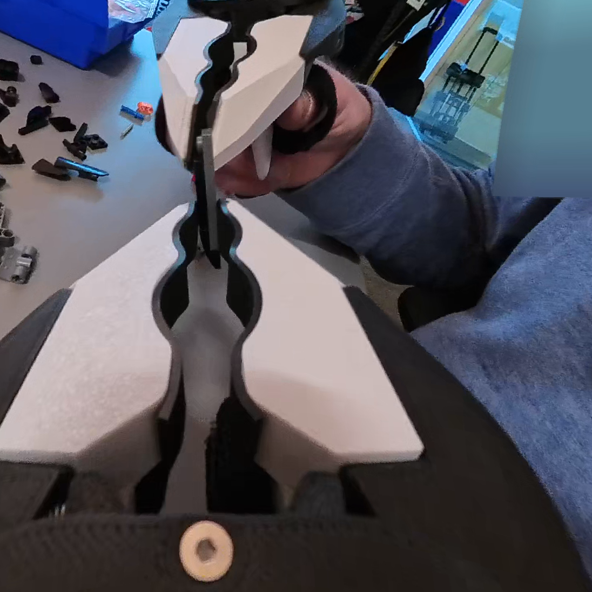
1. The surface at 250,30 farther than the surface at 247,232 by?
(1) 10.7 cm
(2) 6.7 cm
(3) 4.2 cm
2
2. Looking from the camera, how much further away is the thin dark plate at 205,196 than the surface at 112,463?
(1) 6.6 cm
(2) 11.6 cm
1
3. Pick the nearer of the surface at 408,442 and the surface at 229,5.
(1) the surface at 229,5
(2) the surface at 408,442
2
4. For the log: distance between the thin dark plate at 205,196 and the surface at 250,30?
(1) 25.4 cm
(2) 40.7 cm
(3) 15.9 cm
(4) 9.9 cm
4
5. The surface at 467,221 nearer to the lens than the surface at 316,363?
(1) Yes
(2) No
2
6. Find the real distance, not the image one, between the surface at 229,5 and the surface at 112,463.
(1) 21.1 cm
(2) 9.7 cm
1
